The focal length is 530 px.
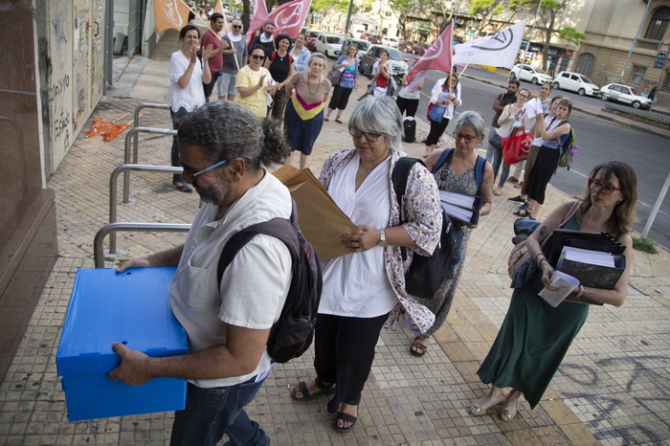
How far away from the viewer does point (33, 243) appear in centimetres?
335

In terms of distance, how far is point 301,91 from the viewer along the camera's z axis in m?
6.67

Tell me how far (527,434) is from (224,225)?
2.64 metres

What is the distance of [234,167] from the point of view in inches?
67.2

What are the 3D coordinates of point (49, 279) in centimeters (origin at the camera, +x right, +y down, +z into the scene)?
(-208, 41, 384)

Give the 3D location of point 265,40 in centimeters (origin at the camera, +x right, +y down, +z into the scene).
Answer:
(-129, -339, 982)

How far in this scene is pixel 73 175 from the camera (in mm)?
5969

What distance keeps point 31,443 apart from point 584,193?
3249 mm

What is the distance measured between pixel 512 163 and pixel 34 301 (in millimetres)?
6778

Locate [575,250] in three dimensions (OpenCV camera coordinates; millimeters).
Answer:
(1314, 149, 2885)

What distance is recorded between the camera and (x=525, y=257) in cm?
325

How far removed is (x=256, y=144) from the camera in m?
1.73

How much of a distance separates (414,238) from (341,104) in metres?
9.41

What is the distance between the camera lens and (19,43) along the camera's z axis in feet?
11.3

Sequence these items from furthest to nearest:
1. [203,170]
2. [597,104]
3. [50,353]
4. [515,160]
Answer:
[597,104], [515,160], [50,353], [203,170]

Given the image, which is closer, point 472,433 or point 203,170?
point 203,170

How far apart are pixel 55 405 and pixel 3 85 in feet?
6.15

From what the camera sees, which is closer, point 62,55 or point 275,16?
point 62,55

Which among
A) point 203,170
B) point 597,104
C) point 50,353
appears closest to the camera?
point 203,170

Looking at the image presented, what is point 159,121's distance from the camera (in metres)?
9.13

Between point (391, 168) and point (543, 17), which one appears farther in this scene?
point (543, 17)

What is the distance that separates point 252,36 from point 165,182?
5.10 m

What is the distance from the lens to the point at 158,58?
17.4 meters
